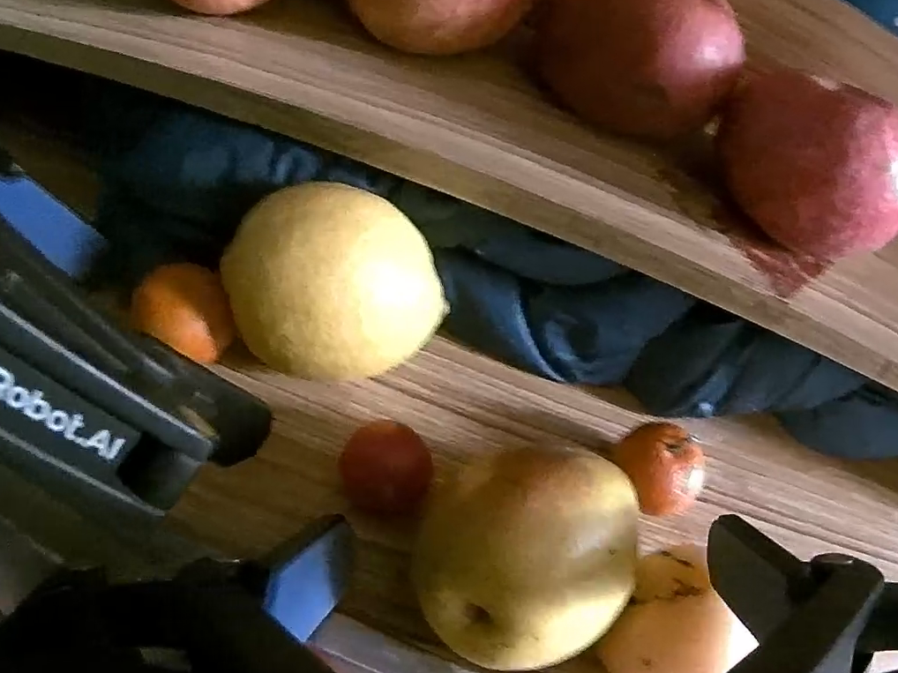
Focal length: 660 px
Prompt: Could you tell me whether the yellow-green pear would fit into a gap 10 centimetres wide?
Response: Yes.

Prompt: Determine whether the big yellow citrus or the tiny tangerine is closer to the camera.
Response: The big yellow citrus.

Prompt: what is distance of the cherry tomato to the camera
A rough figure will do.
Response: Approximately 17 centimetres.

